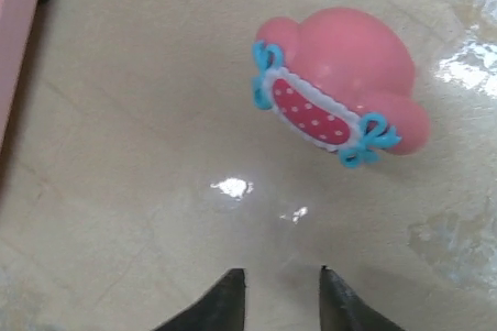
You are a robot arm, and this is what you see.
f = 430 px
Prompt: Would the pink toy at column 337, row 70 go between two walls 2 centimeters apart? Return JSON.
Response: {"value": false}

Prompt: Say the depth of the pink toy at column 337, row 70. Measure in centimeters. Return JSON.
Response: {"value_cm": 11.0}

